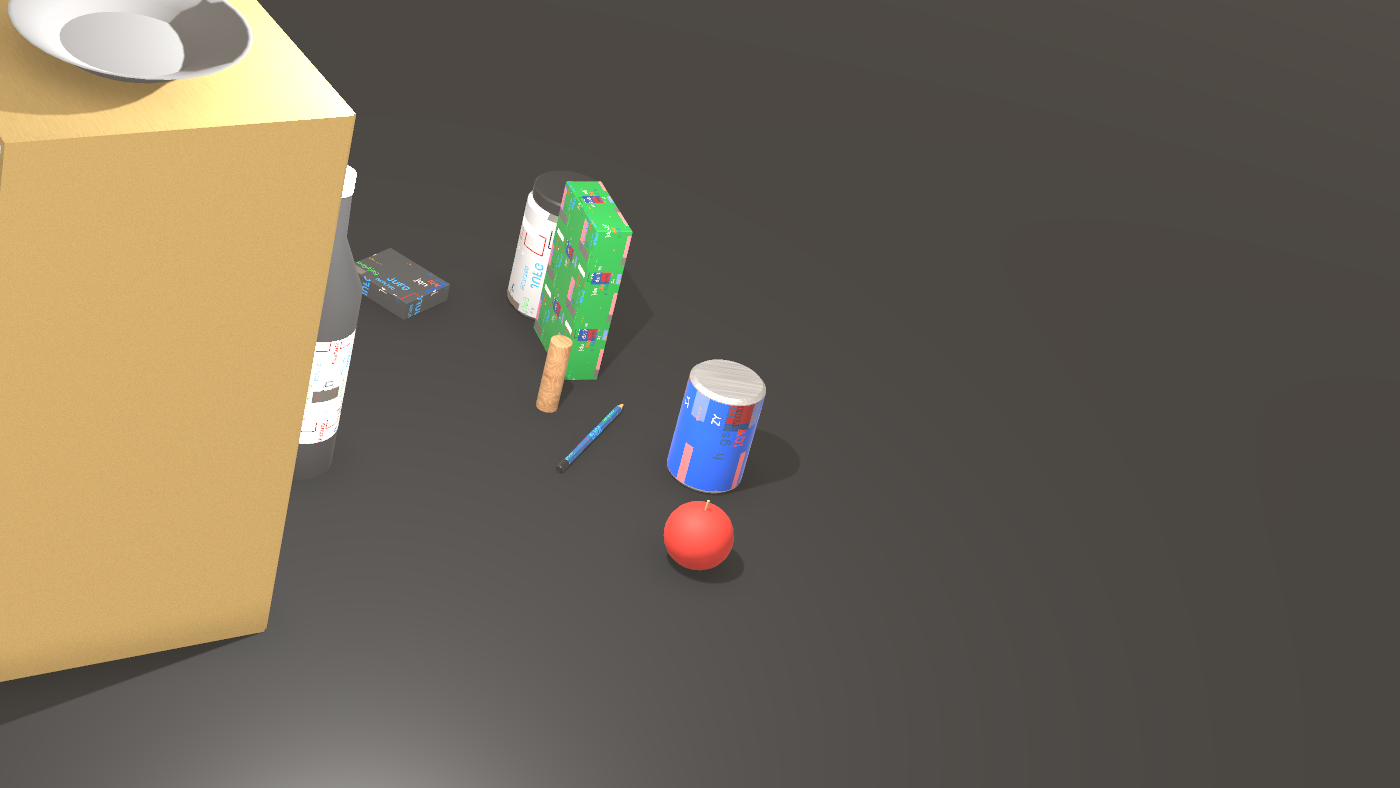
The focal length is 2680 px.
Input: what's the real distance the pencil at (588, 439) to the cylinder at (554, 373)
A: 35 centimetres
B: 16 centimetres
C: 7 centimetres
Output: C
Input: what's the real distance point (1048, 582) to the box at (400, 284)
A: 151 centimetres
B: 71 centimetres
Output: B
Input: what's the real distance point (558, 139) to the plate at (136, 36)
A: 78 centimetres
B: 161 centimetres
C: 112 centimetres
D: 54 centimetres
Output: C
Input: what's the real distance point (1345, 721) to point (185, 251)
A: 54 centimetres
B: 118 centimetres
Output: B
